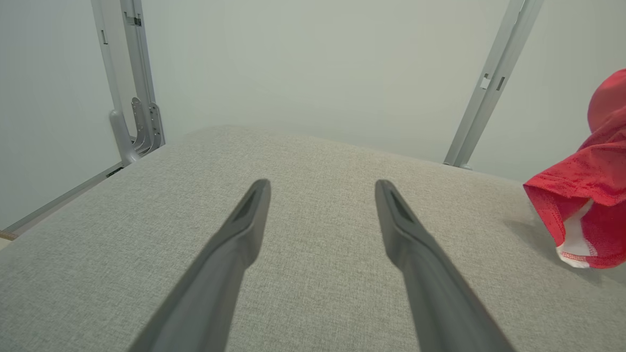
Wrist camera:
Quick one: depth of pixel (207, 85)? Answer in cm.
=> 73.3 cm.
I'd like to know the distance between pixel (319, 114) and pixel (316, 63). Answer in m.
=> 0.133 m.
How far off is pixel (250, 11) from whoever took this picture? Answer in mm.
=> 630 mm.
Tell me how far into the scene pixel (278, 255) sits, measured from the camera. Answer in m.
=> 0.235 m.
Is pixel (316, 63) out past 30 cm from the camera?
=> Yes.
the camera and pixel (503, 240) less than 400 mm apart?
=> Yes.
